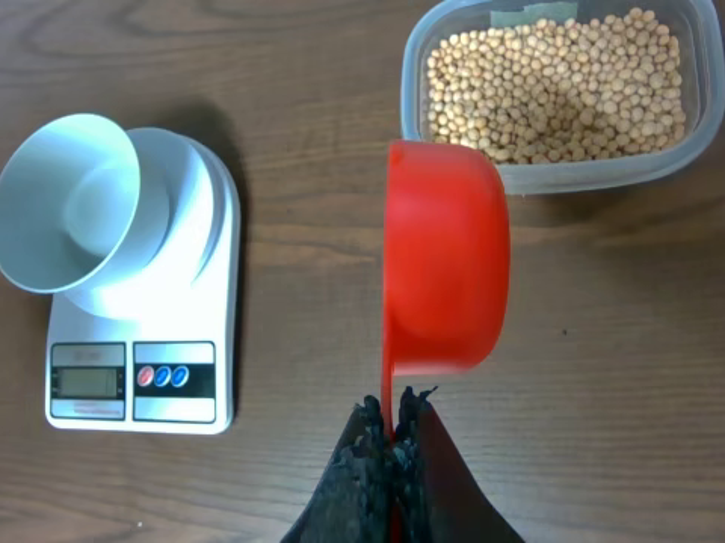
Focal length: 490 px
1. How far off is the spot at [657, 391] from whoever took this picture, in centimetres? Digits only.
27.1
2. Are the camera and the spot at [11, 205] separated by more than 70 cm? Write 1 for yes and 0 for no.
0
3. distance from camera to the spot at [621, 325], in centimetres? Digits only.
28.4
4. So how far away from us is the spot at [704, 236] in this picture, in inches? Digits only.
11.0
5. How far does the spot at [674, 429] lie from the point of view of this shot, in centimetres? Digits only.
26.5
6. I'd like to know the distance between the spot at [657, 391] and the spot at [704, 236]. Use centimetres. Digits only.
9.6
